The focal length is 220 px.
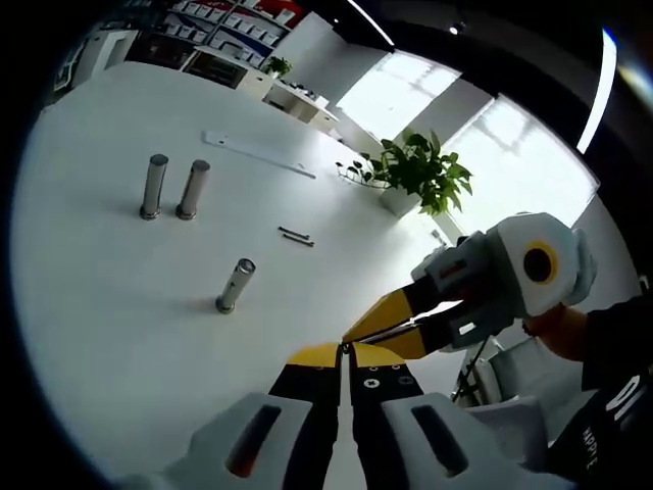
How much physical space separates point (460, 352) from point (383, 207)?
1.884 ft

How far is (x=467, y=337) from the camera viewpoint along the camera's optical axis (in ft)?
0.407

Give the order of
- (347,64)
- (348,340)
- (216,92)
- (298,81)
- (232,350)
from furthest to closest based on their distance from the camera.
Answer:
(298,81) → (347,64) → (216,92) → (232,350) → (348,340)

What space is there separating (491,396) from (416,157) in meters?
1.893

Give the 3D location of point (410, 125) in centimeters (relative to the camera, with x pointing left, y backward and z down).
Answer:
(-96.2, -255.9, -173.1)

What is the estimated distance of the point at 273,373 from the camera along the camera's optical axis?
0.162 meters

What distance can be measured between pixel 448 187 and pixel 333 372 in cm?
79.1

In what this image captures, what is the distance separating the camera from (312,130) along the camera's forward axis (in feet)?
3.151

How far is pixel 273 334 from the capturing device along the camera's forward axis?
18.9 cm

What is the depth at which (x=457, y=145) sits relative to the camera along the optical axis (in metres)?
2.243

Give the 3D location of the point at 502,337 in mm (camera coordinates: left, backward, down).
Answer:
(-1766, -1748, 968)

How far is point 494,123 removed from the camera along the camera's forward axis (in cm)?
189.8

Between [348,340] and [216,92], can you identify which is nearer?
[348,340]

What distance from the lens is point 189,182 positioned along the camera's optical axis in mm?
169

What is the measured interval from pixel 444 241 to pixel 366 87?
11.758 feet

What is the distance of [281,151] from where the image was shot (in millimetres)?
498

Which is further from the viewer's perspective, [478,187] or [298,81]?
[298,81]

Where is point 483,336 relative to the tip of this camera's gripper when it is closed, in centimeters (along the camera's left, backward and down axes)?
(-10.0, -0.9, 0.5)

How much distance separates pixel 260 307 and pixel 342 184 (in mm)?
519

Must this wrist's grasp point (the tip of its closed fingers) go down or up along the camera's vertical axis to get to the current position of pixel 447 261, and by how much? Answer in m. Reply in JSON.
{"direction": "up", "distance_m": 0.050}

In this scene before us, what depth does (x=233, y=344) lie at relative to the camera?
0.506 feet

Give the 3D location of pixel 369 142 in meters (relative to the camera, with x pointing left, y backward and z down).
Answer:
(-0.450, -3.144, -1.702)

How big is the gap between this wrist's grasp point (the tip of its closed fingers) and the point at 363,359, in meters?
0.026

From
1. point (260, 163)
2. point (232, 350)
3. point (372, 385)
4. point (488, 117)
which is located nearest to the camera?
point (372, 385)

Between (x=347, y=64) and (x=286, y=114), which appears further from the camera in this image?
(x=347, y=64)

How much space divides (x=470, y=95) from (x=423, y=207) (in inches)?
103.78

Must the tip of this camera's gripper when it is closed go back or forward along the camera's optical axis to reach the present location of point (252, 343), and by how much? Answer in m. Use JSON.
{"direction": "forward", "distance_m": 0.052}
